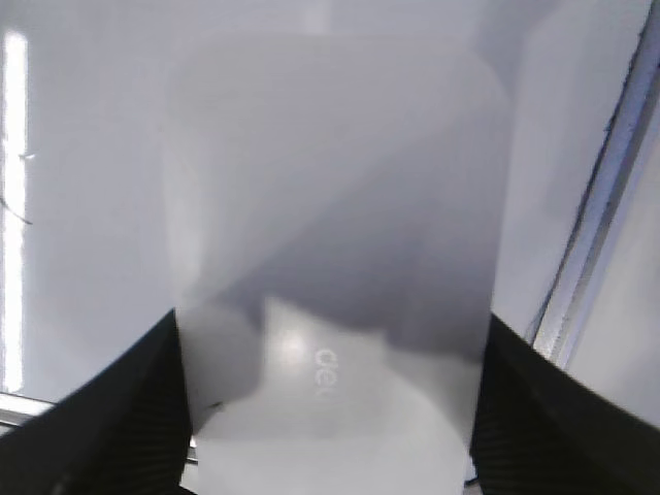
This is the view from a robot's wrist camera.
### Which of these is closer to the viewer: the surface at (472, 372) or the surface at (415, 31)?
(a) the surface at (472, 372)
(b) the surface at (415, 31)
(a)

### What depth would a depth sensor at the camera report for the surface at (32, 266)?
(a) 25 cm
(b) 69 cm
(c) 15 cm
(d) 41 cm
(a)

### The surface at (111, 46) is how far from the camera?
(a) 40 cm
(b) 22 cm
(b)

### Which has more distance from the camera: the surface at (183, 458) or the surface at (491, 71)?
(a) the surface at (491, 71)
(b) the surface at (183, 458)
(a)

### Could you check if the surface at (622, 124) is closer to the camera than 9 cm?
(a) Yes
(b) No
(b)

